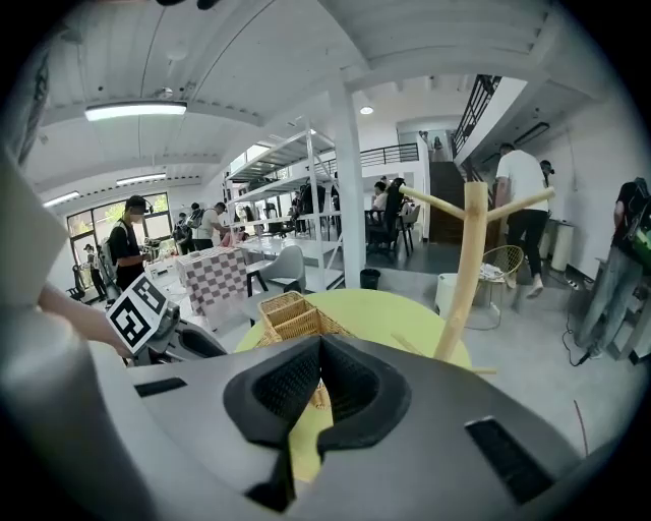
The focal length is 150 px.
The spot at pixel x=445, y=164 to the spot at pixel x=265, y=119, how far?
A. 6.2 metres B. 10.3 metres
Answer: A
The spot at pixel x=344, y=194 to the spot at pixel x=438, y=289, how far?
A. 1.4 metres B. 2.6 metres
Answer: A
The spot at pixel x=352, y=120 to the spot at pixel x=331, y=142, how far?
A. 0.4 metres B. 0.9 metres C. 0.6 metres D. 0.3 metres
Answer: A
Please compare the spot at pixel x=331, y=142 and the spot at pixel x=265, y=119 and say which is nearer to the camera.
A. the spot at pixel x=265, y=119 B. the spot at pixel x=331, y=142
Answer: B
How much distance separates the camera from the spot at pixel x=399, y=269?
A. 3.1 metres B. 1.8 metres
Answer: B
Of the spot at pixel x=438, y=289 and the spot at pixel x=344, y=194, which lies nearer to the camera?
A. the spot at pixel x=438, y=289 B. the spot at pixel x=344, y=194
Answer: A
